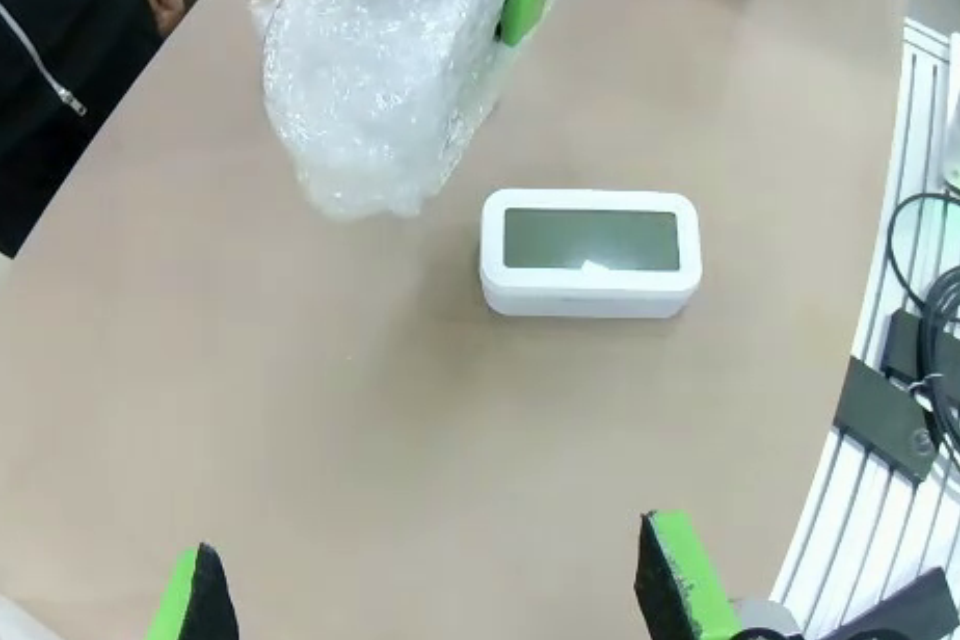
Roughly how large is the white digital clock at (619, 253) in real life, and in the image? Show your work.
Actual span ≈ 13.6 cm
Opposite edges: (481, 253), (699, 253)
Span in the image = 699 - 481 = 218 px
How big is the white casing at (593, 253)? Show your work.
Actual span ≈ 13.6 cm
Opposite edges: (481, 253), (699, 253)
Span in the image = 699 - 481 = 218 px
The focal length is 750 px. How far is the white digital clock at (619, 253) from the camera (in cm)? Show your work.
Depth = focal length · actual span / span in the image = 750 · 13.6 / 218 = 46.8 cm
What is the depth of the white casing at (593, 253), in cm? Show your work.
Depth = focal length · actual span / span in the image = 750 · 13.6 / 218 = 46.8 cm
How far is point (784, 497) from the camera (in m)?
0.423
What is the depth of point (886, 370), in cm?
57.0
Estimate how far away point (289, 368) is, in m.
0.492
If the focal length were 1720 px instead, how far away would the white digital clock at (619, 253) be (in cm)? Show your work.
Depth = focal length · actual span / span in the image = 1720 · 13.6 / 218 = 107.3 cm
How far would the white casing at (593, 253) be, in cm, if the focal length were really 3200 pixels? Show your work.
Depth = focal length · actual span / span in the image = 3200 · 13.6 / 218 = 199.6 cm
